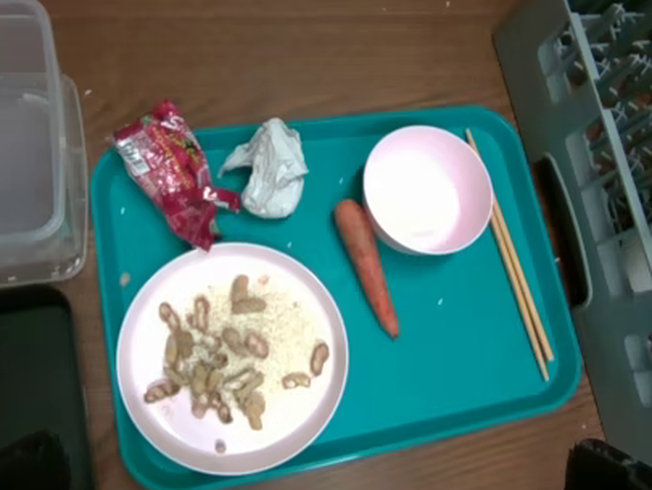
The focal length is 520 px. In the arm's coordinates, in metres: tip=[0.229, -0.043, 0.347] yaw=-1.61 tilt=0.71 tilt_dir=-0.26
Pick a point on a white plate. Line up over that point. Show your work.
White plate: at (182, 436)
Spot straight below the gripper: (236, 412)
Offset right in the image ~ -0.042 m
Offset up in the image ~ -0.018 m
Image right, in the arm's axes = (cos(yaw), sin(yaw)) = (cos(-1.61), sin(-1.61)) = (-0.039, -0.999)
Image up, in the arm's axes = (-sin(yaw), cos(yaw)) = (0.999, -0.039)
Move = offset right * image right + offset up * image up = -0.042 * (-0.039, -0.999) + (-0.018) * (0.999, -0.039) = (-0.016, 0.043) m
New position = tip + move = (0.229, -0.043) + (-0.016, 0.043) = (0.213, 0.000) m
Distance to move = sqrt((-0.016)**2 + 0.043**2) = 0.046 m
Lined up before moving (within 0.02 m)? 0.046 >= 0.02, so no
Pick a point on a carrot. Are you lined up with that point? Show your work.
Carrot: at (351, 216)
Spot straight below the gripper: (236, 412)
Offset right in the image ~ 0.091 m
Offset up in the image ~ 0.168 m
Image right, in the arm's axes = (cos(yaw), sin(yaw)) = (cos(-1.61), sin(-1.61)) = (-0.039, -0.999)
Image up, in the arm's axes = (-sin(yaw), cos(yaw)) = (0.999, -0.039)
Move = offset right * image right + offset up * image up = 0.091 * (-0.039, -0.999) + 0.168 * (0.999, -0.039) = (0.164, -0.097) m
New position = tip + move = (0.229, -0.043) + (0.164, -0.097) = (0.393, -0.140) m
Distance to move = sqrt(0.164**2 + (-0.097)**2) = 0.191 m
Lined up (within 0.02 m)? 0.191 >= 0.02, so no
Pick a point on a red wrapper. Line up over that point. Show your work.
Red wrapper: at (153, 142)
Spot straight below the gripper: (236, 412)
Offset right in the image ~ -0.080 m
Offset up in the image ~ 0.219 m
Image right, in the arm's axes = (cos(yaw), sin(yaw)) = (cos(-1.61), sin(-1.61)) = (-0.039, -0.999)
Image up, in the arm's axes = (-sin(yaw), cos(yaw)) = (0.999, -0.039)
Move = offset right * image right + offset up * image up = -0.080 * (-0.039, -0.999) + 0.219 * (0.999, -0.039) = (0.222, 0.071) m
New position = tip + move = (0.229, -0.043) + (0.222, 0.071) = (0.451, 0.028) m
Distance to move = sqrt(0.222**2 + 0.071**2) = 0.233 m
Lined up before moving (within 0.02 m)? 0.233 >= 0.02, so no
